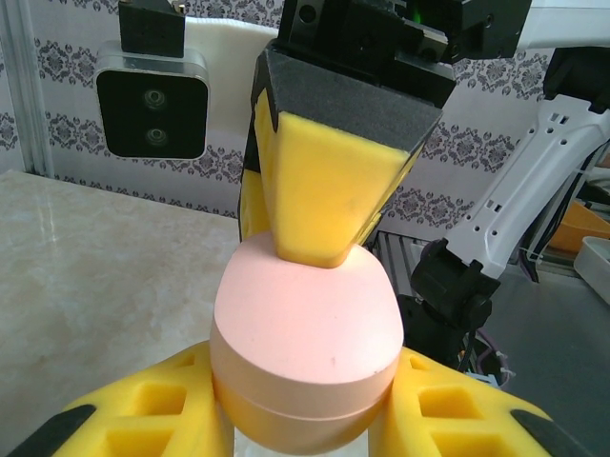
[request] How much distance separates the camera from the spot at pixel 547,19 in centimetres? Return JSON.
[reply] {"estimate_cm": 25.4}
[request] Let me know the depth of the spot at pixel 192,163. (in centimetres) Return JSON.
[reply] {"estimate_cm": 75.8}
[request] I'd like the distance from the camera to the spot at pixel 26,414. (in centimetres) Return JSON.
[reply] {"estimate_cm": 33.7}
